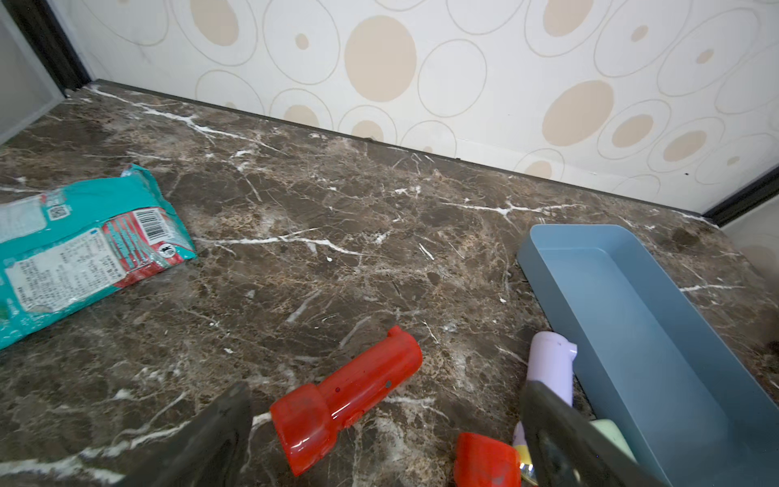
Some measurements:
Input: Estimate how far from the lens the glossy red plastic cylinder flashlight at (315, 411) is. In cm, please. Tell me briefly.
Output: Estimated at 18 centimetres.
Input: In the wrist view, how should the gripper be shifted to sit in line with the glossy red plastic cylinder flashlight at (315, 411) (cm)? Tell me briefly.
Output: 5 centimetres left and 9 centimetres down, roughly.
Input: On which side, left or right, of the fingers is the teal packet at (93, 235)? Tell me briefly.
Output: Hmm, left.
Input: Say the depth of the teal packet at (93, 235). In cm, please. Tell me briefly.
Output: 23 centimetres, roughly.
